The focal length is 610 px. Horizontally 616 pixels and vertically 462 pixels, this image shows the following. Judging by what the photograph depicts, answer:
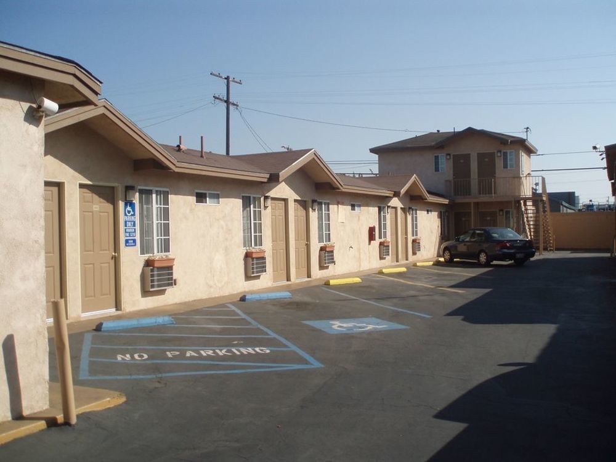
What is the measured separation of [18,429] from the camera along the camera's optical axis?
5457 millimetres

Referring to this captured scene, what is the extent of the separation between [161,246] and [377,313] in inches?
191

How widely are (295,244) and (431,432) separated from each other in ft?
43.9

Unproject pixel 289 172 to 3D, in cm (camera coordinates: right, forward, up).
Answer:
(-52, 1692, 163)

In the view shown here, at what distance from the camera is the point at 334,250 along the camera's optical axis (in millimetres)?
20922

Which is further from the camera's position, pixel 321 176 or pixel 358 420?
pixel 321 176

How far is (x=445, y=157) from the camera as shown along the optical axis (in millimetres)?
35844

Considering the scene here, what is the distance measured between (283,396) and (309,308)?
260 inches

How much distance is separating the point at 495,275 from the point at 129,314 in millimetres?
13723

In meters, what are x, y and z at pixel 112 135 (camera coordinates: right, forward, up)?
(-3.75, 11.75, 1.84)

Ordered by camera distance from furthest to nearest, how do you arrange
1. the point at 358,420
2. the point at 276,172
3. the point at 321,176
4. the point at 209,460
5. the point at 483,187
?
the point at 483,187 → the point at 321,176 → the point at 276,172 → the point at 358,420 → the point at 209,460

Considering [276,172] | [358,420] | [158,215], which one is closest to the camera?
[358,420]

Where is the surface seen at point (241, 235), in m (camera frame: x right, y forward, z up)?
(-1.72, 15.88, -0.10)

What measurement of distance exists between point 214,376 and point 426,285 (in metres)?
11.4

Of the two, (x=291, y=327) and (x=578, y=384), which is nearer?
(x=578, y=384)

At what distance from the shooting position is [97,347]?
922 cm

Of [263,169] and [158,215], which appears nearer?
[158,215]

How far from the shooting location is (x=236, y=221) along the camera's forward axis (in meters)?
15.7

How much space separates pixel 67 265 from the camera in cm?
1089

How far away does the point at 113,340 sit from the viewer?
381 inches

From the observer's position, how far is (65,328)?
19.1 feet

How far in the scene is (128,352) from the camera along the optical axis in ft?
29.5

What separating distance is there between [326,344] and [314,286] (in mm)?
7964
